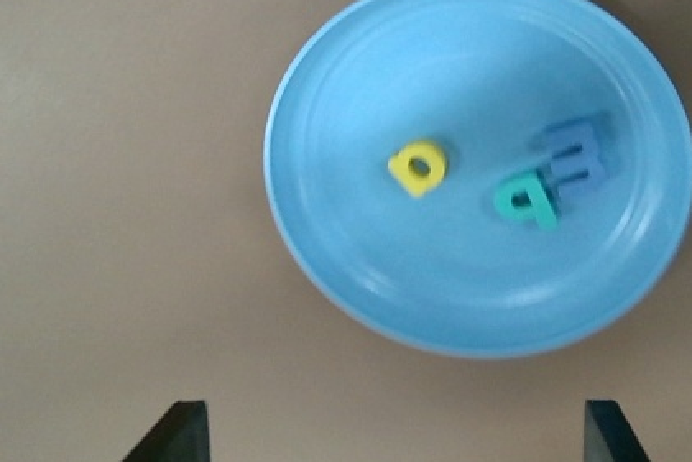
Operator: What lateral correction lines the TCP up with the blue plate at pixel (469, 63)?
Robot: Right 2.4 centimetres.
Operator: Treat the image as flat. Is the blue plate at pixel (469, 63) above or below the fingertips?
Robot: Above.
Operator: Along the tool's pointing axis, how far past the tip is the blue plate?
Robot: ~12.9 centimetres.
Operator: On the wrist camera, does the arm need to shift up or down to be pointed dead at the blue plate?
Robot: Up.
